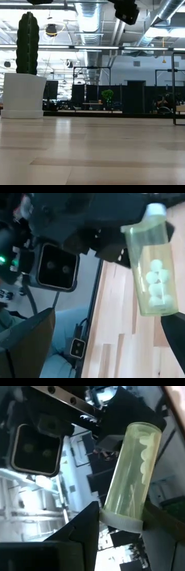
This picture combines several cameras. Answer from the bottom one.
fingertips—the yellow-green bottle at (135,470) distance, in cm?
2.9 cm in a straight line.
